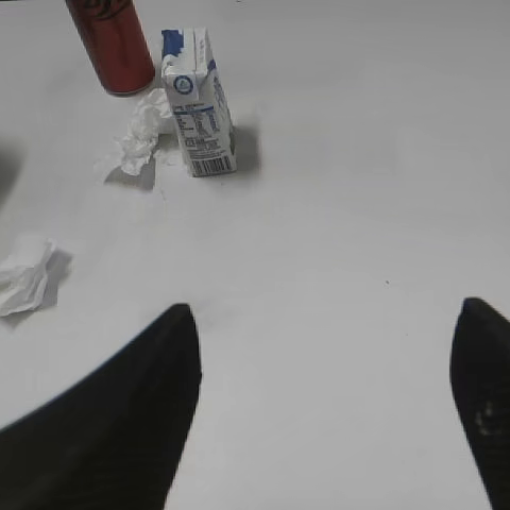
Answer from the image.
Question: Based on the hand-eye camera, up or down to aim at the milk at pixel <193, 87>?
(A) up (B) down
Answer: A

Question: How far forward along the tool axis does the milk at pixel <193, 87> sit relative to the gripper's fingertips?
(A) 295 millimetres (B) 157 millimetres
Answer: A

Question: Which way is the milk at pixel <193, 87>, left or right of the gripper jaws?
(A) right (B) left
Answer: B

